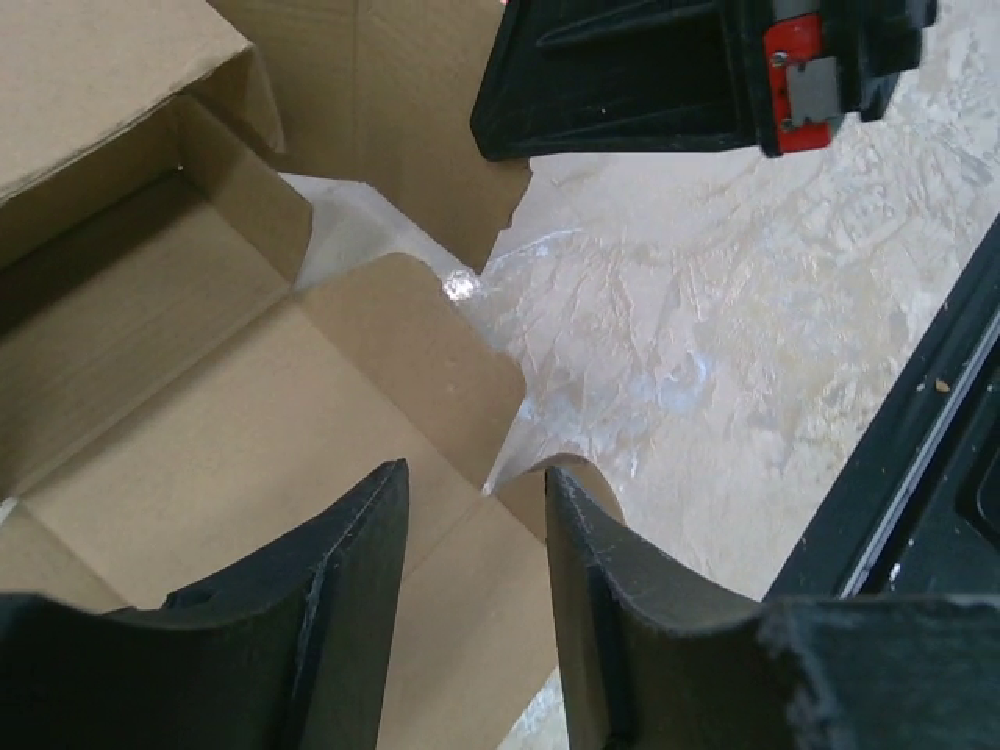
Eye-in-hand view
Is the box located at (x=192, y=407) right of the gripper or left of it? Left, no doubt.
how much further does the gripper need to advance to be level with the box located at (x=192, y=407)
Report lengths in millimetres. Roughly 50 mm.
